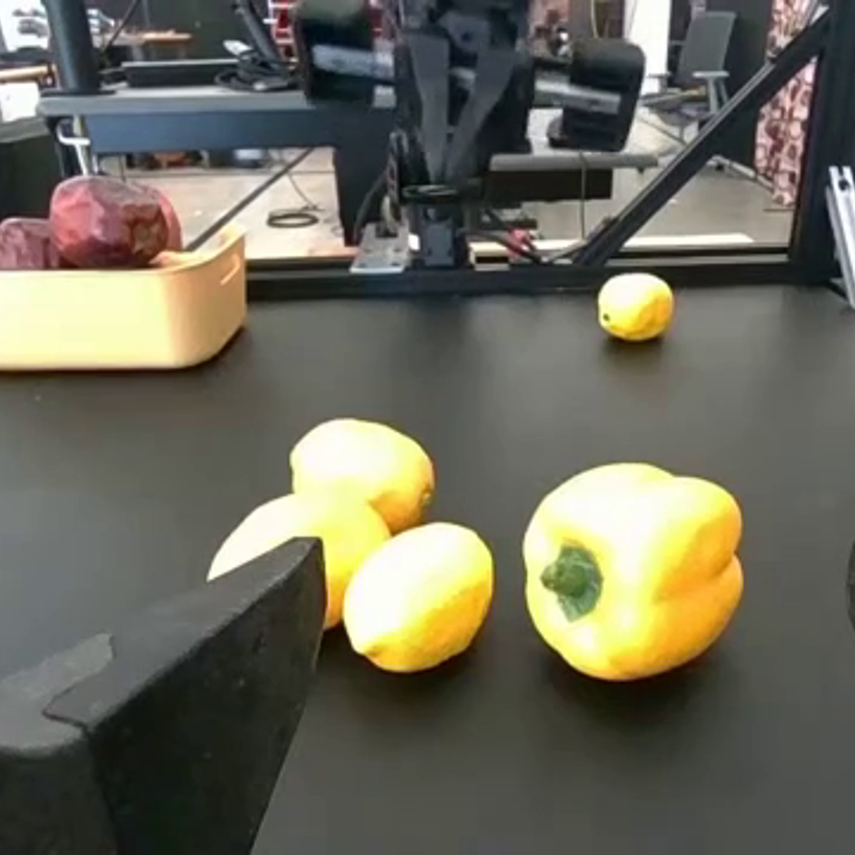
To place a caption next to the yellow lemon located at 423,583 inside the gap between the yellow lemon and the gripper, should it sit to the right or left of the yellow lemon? right
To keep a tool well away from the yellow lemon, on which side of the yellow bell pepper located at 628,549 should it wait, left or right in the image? right
